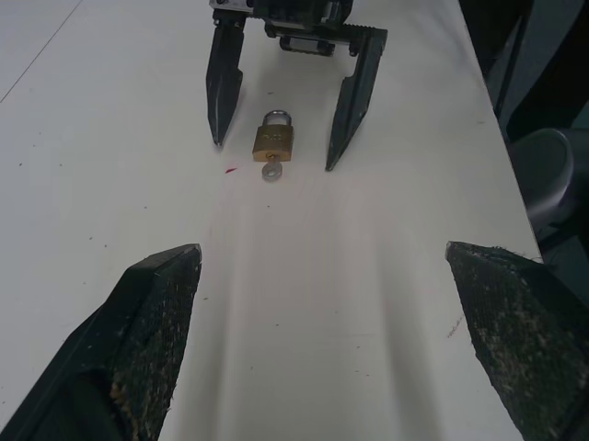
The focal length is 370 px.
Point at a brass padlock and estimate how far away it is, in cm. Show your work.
Location: (273, 139)
Opposite edges: (256, 136), (293, 136)
Size in the image = 293 - 256 = 37 px
True size ≈ 2.2 cm
Depth = focal length · true size / size in the image = 370 · 2.2 / 37 = 22.0 cm
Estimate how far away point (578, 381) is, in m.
0.058
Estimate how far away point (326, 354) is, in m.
0.156
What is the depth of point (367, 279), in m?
0.173
